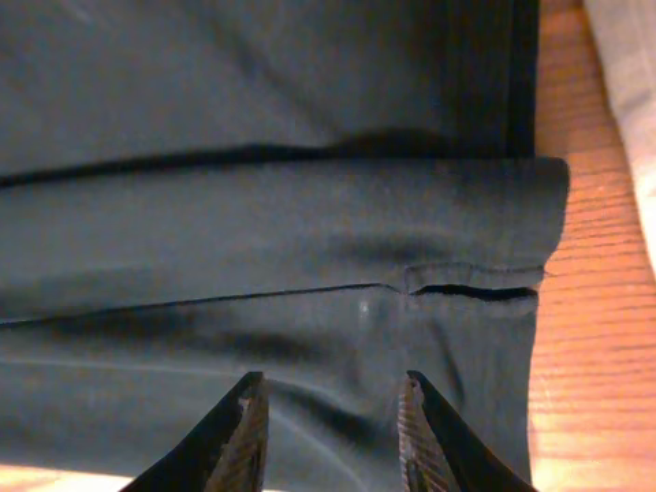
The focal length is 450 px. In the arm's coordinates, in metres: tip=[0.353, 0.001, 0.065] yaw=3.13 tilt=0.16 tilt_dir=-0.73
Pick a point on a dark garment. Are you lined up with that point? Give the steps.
Dark garment: at (316, 253)
Where the gripper would land: (359, 279)
Error right in the picture ≈ -0.015 m
Error up in the picture ≈ 0.010 m
Picture right, in the arm's axes = (cos(yaw), sin(yaw)) = (cos(3.13), sin(3.13)) = (-1.000, 0.012)
Picture up, in the arm's axes = (-sin(yaw), cos(yaw)) = (-0.012, -1.000)
Move = error right · picture right + error up · picture up = -0.015 · (-1.000, 0.012) + 0.010 · (-0.012, -1.000) = (0.015, -0.010) m
New position = tip + move = (0.353, 0.001) + (0.015, -0.010) = (0.368, -0.009) m
Distance to move = √(0.015² + (-0.010)²) = 0.018 m
Lined up (within 0.02 m)? 0.018 < 0.02, so yes
